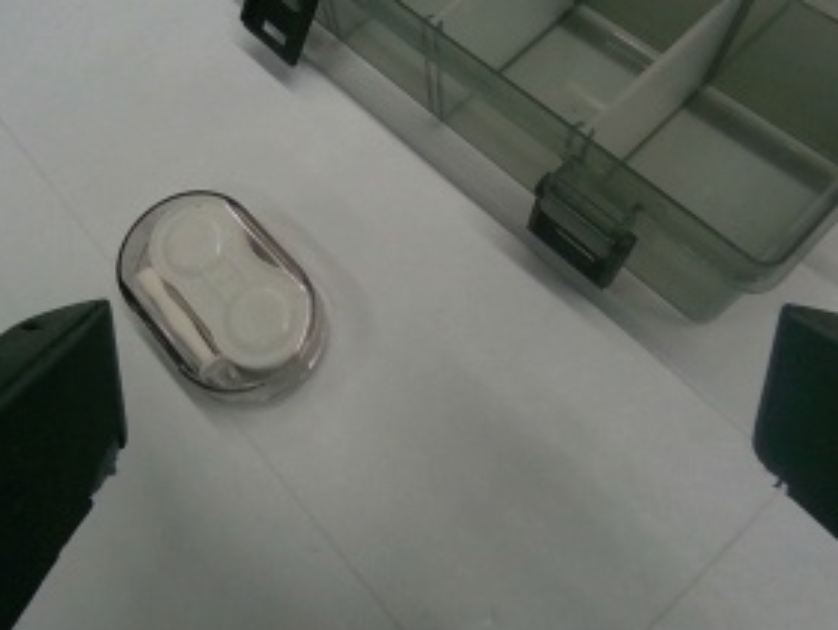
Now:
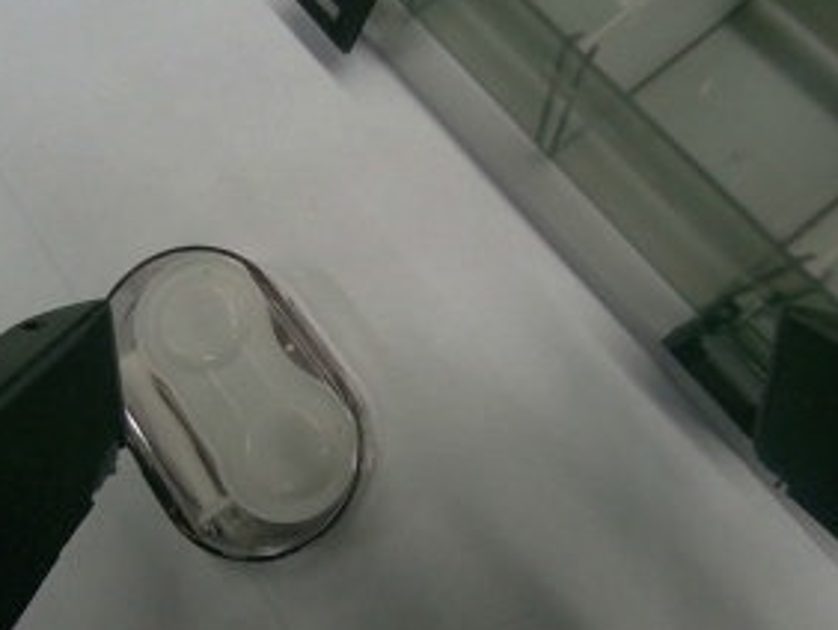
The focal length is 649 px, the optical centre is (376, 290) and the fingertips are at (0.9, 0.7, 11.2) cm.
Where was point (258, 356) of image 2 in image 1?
[239, 260]
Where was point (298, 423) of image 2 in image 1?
[268, 299]
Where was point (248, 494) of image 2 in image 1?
[234, 351]
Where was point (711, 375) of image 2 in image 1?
[558, 239]
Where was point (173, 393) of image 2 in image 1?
[179, 291]
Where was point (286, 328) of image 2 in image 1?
[258, 240]
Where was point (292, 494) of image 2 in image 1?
[265, 347]
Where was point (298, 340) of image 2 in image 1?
[267, 246]
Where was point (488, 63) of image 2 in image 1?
[391, 60]
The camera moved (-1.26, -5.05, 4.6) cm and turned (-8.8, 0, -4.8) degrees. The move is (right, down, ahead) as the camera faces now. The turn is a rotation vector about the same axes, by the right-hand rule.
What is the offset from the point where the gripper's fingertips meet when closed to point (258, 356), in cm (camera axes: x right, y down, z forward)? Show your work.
In image 1: (239, 260)
Lens distortion: small
With the camera's turn undone = (239, 260) rotated by (8.8, 0, 4.8) degrees = (243, 147)
Shift in y = 147 - 356 = -209 px
Pixels from centre = 147 - 290 = -143 px
Depth = (focal length × move down - pixels from centre × move ahead) / shift = (649 × (-5.05) - (-143) × 4.6) / (-209) = (-3277.45 - (-657.8)) / (-209) = -2619.65 / (-209) = 12.5 cm
Right of the camera = (x - centre x) × depth / focal length = (258 - 376) × 12.5 / 649 = -2.3 cm
Down from the camera = (y - centre y) × depth / focal length = (356 - 290) × 12.5 / 649 = 1.3 cm
Offset = (right, down, depth) - fingertips = (-2.3, 1.3, 12.5) - (0.9, 0.7, 11.2) = (-3.2, 0.6, 1.3) cm
Would closing now pinch that exact spot? maybe
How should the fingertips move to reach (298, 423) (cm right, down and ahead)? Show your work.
In image 1: (268, 299)
Lens distortion: small
With the camera's turn undone = (268, 299) rotated by (8.8, 0, 4.8) degrees = (271, 190)
Shift in y = 190 - 423 = -233 px
Pixels from centre = 190 - 290 = -100 px
Depth = (focal length × move down - pixels from centre × move ahead) / shift = (649 × (-5.05) - (-100) × 4.6) / (-233) = (-3277.45 - (-460)) / (-233) = -2817.45 / (-233) = 12.1 cm
Right of the camera = (x - centre x) × depth / focal length = (298 - 376) × 12.1 / 649 = -1.5 cm
Down from the camera = (y - centre y) × depth / focal length = (423 - 290) × 12.1 / 649 = 2.5 cm
Offset = (right, down, depth) - fingertips = (-1.5, 2.5, 12.1) - (0.9, 0.7, 11.2) = (-2.4, 1.8, 0.9) cm
Would closing now pinch that exact spot? no
